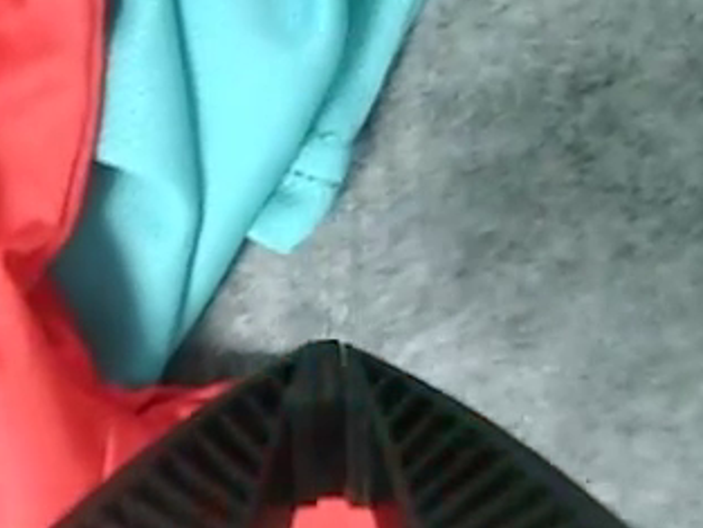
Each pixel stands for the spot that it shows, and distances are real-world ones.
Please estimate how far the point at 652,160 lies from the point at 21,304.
9 centimetres.

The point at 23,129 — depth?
13 centimetres.

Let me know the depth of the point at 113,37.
13 centimetres.

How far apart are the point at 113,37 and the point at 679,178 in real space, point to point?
8 centimetres.

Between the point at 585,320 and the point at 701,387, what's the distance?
2 centimetres.

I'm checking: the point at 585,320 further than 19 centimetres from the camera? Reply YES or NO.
NO.

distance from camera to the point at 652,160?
14 centimetres.

